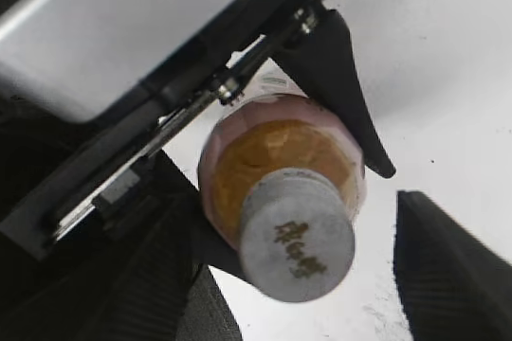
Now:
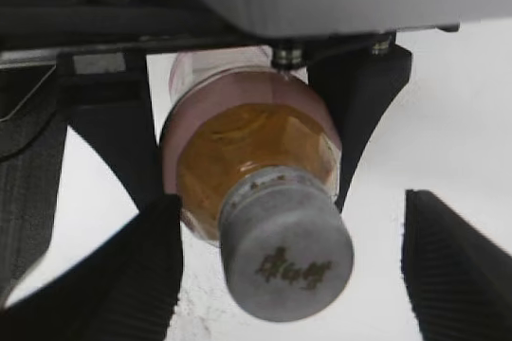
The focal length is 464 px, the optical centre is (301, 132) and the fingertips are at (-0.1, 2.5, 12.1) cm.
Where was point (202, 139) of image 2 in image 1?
[217, 190]
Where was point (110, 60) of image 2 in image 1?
[125, 179]
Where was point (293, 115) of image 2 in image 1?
[268, 127]
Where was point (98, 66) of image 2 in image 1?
[120, 189]
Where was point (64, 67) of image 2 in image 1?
[101, 205]
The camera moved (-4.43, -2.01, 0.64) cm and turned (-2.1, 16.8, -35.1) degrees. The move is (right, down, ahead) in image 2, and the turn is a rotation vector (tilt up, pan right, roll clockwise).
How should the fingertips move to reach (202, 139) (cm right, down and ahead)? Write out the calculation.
In image 1: (217, 190)
Lens distortion: small
Without the rotation = (217, 190) rotated by (2.1, -16.8, 35.1) degrees = (57, 70)
Parallax in x = 57 - 202 = -145 px
Pixels from centre = 57 - 301 = -244 px
Depth = (focal length * move right - pixels from centre * move ahead) / parallax = (464 * (-4.43) - (-244) * 0.64) / (-145) = (-2055.52 - (-156.16)) / (-145) = -1899.36 / (-145) = 13.1 cm
Right of the camera = (x - centre x) * depth / focal length = (202 - 301) * 13.1 / 464 = -2.8 cm
Down from the camera = (y - centre y) * depth / focal length = (139 - 132) * 13.1 / 464 = 0.2 cm
From the fingertips = (right, down, depth) - fingertips = (-2.8, 0.2, 13.1) - (-0.1, 2.5, 12.1) = (-2.7, -2.3, 1.0) cm
Is that point where the fingertips would close? no
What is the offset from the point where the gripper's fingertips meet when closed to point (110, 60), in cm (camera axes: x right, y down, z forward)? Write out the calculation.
In image 1: (125, 179)
Lens distortion: small
Without the rotation = (125, 179) rotated by (2.1, -16.8, 35.1) degrees = (-36, -5)
Parallax in x = -36 - 110 = -146 px
Pixels from centre = -36 - 301 = -337 px
Depth = (focal length * move right - pixels from centre * move ahead) / parallax = (464 * (-4.43) - (-337) * 0.64) / (-146) = (-2055.52 - (-215.68)) / (-146) = -1839.84 / (-146) = 12.6 cm
Right of the camera = (x - centre x) * depth / focal length = (110 - 301) * 12.6 / 464 = -5.2 cm
Down from the camera = (y - centre y) * depth / focal length = (60 - 132) * 12.6 / 464 = -2.0 cm
From the fingertips = (right, down, depth) - fingertips = (-5.2, -2.0, 12.6) - (-0.1, 2.5, 12.1) = (-5.1, -4.5, 0.5) cm
Is that point where the fingertips would close? no
